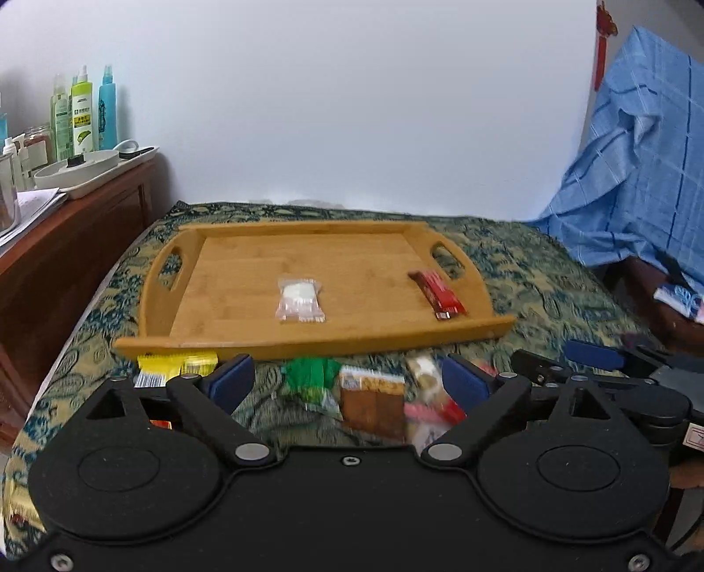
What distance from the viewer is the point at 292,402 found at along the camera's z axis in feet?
0.775

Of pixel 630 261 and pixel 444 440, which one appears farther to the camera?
pixel 630 261

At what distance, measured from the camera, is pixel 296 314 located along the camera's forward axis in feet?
0.991

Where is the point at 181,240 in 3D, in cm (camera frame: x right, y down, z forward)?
(-21.8, -4.7, 38.4)

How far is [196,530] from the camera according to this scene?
0.037 metres

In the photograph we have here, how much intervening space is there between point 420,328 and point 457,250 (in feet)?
0.537

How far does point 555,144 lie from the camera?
0.677 metres

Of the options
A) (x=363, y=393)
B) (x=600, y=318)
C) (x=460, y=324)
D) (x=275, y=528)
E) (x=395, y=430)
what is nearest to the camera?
(x=275, y=528)

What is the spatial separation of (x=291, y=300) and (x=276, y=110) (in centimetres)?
46.4

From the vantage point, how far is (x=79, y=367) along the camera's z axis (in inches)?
9.27

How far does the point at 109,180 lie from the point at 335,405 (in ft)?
1.600

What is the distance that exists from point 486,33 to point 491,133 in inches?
9.63

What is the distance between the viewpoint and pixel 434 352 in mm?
299

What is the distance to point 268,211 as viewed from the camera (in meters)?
0.584

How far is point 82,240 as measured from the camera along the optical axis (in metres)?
0.338

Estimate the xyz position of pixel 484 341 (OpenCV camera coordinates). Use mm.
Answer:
(139, 66, 316)

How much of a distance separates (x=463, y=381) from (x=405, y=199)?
0.648 meters

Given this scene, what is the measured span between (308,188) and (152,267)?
43.5 cm

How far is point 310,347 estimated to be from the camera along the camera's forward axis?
0.875 feet

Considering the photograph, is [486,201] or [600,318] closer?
[600,318]

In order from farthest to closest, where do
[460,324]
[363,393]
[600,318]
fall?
[600,318] > [460,324] > [363,393]

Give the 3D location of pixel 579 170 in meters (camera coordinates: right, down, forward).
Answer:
(0.609, -0.283, 0.683)

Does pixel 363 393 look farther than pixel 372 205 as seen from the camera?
No
